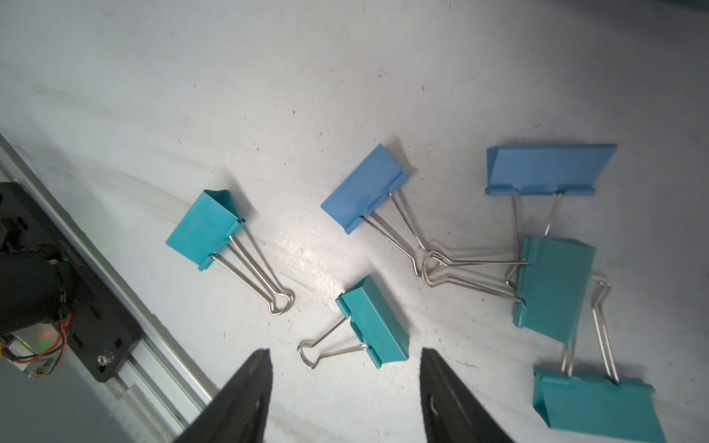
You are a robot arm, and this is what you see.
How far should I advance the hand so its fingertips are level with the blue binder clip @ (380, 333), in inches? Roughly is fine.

About 2 inches

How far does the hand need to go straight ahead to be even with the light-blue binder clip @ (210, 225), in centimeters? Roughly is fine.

About 9 centimeters

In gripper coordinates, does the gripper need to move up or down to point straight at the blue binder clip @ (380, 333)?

Down

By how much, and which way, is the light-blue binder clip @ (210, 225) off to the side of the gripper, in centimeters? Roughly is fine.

10 centimeters to the left

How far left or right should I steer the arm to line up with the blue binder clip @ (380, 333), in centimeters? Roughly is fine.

2 centimeters to the right

